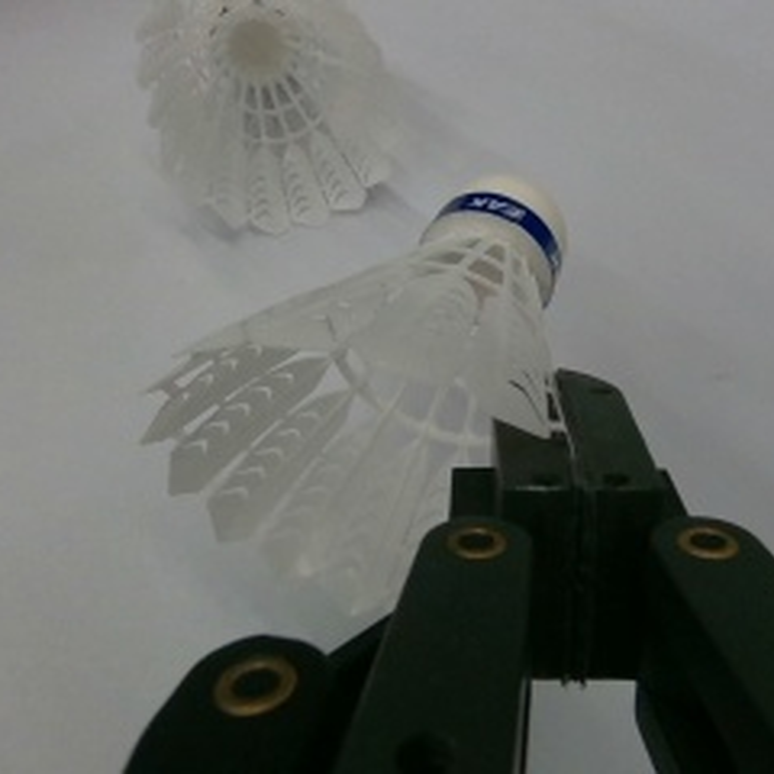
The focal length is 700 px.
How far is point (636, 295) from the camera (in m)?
0.193
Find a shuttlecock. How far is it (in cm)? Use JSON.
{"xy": [291, 124], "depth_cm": 22.6}
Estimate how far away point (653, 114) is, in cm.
23.6
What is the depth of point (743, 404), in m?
0.174
